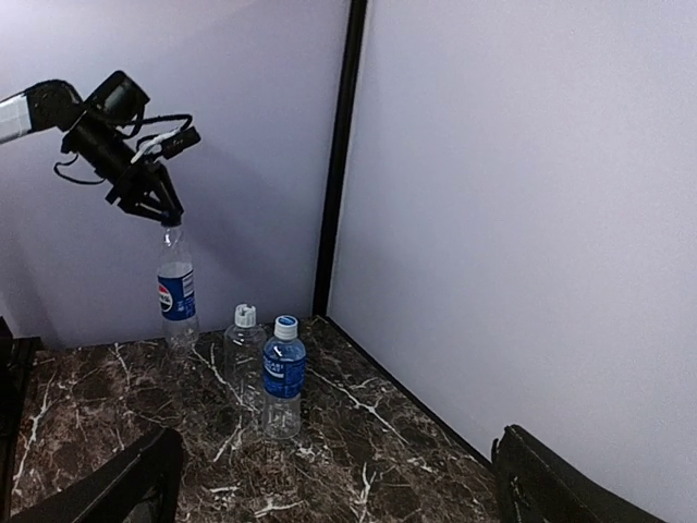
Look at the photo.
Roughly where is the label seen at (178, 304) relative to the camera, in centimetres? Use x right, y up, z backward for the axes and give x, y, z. [-24.7, -6.5, -53.8]
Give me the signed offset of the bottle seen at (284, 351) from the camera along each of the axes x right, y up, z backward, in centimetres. [-7.3, -12.3, -50.2]
